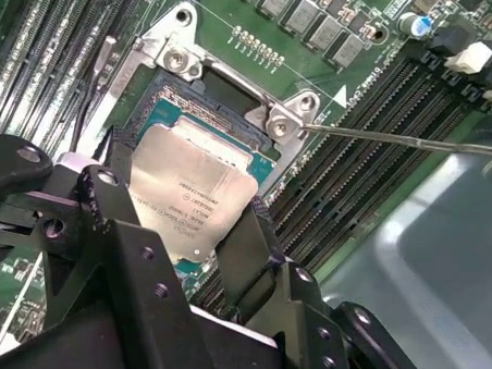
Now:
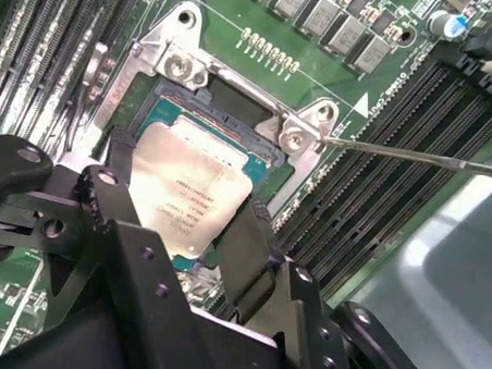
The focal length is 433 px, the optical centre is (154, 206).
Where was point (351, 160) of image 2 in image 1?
[331, 146]
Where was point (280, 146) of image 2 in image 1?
[267, 132]
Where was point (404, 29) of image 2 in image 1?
[377, 29]
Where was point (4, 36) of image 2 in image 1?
[20, 31]
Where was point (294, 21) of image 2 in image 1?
[279, 20]
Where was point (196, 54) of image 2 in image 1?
[192, 49]
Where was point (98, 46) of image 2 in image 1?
[106, 38]
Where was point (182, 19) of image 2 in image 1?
[179, 17]
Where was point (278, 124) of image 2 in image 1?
[265, 113]
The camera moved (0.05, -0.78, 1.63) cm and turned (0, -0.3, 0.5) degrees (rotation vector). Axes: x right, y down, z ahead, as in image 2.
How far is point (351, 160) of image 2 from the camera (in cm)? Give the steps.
Match in image 1: (331, 146)
Lens distortion: small
Without the rotation = (331, 146) rotated by (0, 0.3, -0.5) degrees = (333, 144)
Disparity in x = 333 - 351 = -18 px
Pixels from centre = 333 - 154 = 179 px
Depth = (focal length × move right - pixels from centre × move ahead) / disparity = (433 × 0.05 - 179 × 1.63) / (-18) = (21.65 - 291.77) / (-18) = -270.12 / (-18) = 15.0 cm
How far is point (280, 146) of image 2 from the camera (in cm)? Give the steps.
Match in image 1: (267, 132)
Lens distortion: small
Without the rotation = (267, 132) rotated by (0, 0.3, -0.5) degrees = (269, 131)
Disparity in y = 131 - 146 = -15 px
Pixels from centre = 131 - 206 = -75 px
Depth = (focal length × move down - pixels from centre × move ahead) / disparity = (433 × (-0.78) - (-75) × 1.63) / (-15) = (-337.74 - (-122.25)) / (-15) = -215.49 / (-15) = 14.4 cm
